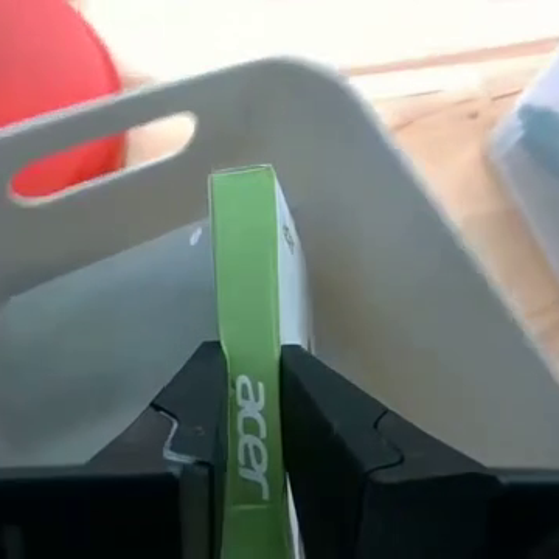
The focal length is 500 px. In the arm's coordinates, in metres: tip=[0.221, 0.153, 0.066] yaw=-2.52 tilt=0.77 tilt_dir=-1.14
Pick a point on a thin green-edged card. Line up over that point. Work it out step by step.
Thin green-edged card: at (246, 295)
Where the gripper would land: (205, 424)
Offset right in the image ≈ -0.007 m, after correcting for the viewing angle (in raw pixels, the point is right of the landing spot)
Offset up in the image ≈ 0.010 m
Image right, in the arm's axes = (cos(yaw), sin(yaw)) = (cos(-2.52), sin(-2.52)) = (-0.813, -0.582)
Image up, in the arm's axes = (-sin(yaw), cos(yaw)) = (0.582, -0.813)
Move = offset right · image right + offset up · image up = -0.007 · (-0.813, -0.582) + 0.010 · (0.582, -0.813) = (0.012, -0.004) m
Goal = tip + move = (0.221, 0.153) + (0.012, -0.004) = (0.233, 0.149) m
Length of the move = √(0.012² + (-0.004)²) = 0.013 m
Lined up to begin with (within 0.02 m)? 0.013 < 0.02, so yes
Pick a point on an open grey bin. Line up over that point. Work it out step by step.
Open grey bin: at (42, 317)
Where the gripper would land: (205, 424)
Offset right in the image ≈ -0.063 m
Offset up in the image ≈ 0.036 m
Image right, in the arm's axes = (cos(yaw), sin(yaw)) = (cos(-2.52), sin(-2.52)) = (-0.813, -0.582)
Image up, in the arm's axes = (-sin(yaw), cos(yaw)) = (0.582, -0.813)
Move = offset right · image right + offset up · image up = -0.063 · (-0.813, -0.582) + 0.036 · (0.582, -0.813) = (0.072, 0.007) m
Goal = tip + move = (0.221, 0.153) + (0.072, 0.007) = (0.293, 0.160) m
Length of the move = √(0.072² + 0.007²) = 0.072 m
Lined up to begin with (within 0.02 m)? 0.072 ≥ 0.02, so no
